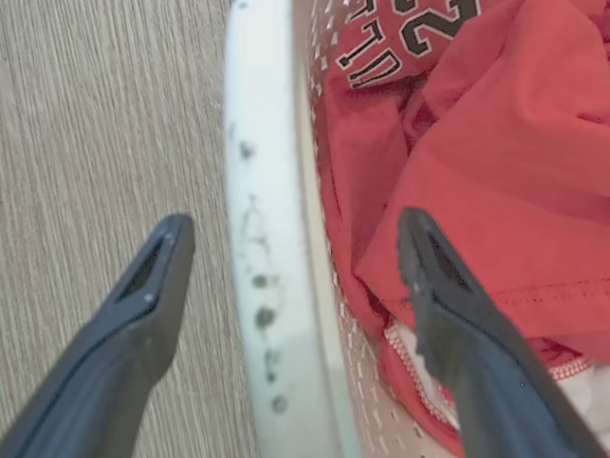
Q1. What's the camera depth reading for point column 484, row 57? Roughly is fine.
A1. Roughly 16 cm.

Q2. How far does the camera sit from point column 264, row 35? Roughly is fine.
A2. Roughly 8 cm.

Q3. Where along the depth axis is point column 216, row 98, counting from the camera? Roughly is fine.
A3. Roughly 22 cm.

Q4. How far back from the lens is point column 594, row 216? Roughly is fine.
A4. Roughly 16 cm.

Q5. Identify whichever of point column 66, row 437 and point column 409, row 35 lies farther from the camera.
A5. Point column 409, row 35.

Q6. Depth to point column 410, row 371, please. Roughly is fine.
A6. Roughly 19 cm.

